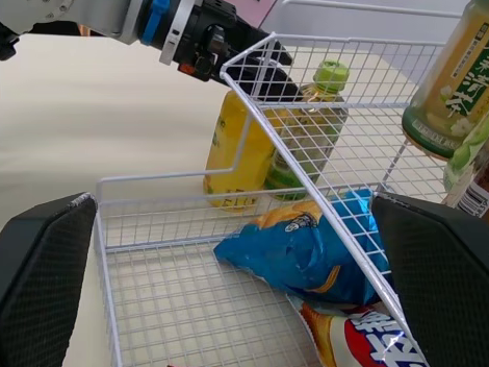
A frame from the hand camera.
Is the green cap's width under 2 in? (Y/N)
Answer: Y.
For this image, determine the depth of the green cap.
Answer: 14.1 in.
